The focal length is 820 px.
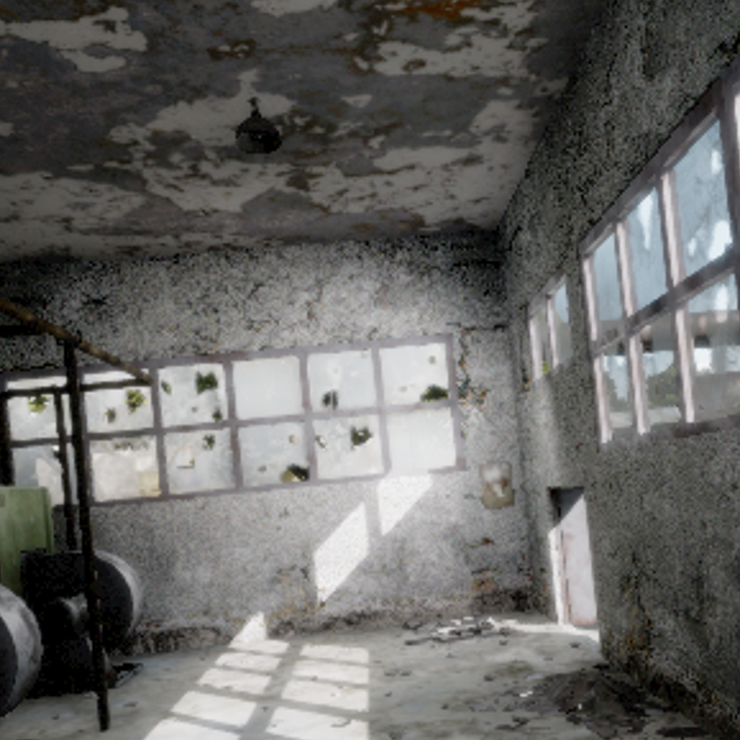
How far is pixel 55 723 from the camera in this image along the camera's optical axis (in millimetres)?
9704

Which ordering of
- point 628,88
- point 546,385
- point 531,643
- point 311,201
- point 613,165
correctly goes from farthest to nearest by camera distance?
point 311,201 > point 546,385 > point 531,643 > point 613,165 > point 628,88

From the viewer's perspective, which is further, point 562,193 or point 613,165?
point 562,193

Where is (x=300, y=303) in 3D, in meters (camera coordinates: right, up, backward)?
(-1.19, 1.09, -14.97)

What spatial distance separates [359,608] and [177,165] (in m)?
7.75

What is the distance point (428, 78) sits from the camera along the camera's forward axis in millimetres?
9565

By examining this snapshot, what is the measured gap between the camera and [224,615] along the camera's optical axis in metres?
14.1

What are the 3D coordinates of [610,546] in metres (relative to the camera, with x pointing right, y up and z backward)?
(2.83, -2.10, -9.25)

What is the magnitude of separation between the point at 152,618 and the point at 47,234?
654 centimetres

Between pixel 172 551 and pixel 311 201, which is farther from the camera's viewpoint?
pixel 172 551

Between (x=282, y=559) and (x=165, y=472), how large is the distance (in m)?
2.57

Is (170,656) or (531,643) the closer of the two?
(531,643)

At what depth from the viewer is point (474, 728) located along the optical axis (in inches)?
298

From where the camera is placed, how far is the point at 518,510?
14.4m

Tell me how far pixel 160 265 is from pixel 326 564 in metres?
6.04

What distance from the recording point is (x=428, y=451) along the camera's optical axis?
122 ft

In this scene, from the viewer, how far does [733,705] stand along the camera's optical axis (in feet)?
20.1

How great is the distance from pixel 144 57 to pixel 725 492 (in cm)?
690

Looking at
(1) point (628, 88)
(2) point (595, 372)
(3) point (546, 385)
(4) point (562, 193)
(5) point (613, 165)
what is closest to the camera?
(1) point (628, 88)

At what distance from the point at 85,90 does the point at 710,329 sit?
11.8 metres

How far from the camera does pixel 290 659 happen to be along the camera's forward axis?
39.5 ft

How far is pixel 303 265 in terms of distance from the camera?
15.1 meters

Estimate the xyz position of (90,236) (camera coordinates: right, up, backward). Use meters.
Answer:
(-4.42, 2.02, -13.84)
